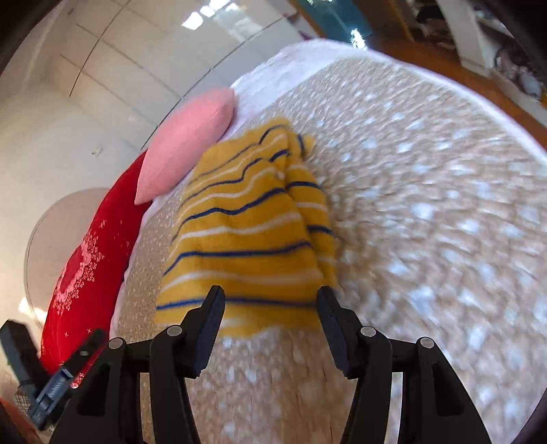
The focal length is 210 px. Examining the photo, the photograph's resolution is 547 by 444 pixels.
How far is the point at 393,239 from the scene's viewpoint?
0.419ft

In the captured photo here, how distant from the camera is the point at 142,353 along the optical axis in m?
0.06

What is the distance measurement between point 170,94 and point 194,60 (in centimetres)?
42.8

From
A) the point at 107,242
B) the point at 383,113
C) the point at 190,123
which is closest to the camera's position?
the point at 383,113

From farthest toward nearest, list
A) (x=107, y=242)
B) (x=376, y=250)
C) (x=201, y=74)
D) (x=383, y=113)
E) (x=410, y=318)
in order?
(x=201, y=74), (x=107, y=242), (x=383, y=113), (x=376, y=250), (x=410, y=318)

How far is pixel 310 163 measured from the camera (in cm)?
22.7

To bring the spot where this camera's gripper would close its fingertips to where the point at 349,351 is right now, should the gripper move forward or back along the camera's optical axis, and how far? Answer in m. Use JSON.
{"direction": "back", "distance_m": 0.065}

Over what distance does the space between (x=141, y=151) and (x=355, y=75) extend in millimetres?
2565

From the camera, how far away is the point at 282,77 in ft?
1.75

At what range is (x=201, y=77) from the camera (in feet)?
4.98

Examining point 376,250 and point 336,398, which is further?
point 376,250

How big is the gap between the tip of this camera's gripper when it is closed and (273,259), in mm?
23

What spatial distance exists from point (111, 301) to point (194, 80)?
199.2 centimetres

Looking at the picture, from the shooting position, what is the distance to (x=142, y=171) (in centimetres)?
55.2

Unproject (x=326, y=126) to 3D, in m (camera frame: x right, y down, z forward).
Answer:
(0.074, -0.140, 0.240)

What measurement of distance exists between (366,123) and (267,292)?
0.20 metres

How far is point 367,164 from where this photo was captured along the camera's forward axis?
6.72 inches

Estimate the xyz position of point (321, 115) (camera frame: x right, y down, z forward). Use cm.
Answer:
(7.4, -17.0, 26.1)

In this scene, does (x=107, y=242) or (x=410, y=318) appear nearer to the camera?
(x=410, y=318)

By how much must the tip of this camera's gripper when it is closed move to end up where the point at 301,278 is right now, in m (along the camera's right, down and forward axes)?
(0.019, -0.008, 0.003)

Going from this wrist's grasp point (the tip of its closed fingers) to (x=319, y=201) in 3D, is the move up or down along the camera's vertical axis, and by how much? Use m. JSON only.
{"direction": "up", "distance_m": 0.063}

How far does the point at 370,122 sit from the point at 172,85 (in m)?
2.17

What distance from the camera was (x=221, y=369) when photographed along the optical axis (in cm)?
16.9

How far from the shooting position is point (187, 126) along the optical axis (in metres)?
0.46

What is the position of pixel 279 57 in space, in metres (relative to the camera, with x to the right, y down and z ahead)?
(0.049, -0.915, 0.801)

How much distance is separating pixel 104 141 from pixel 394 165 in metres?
2.60

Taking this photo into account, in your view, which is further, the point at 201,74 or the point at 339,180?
the point at 201,74
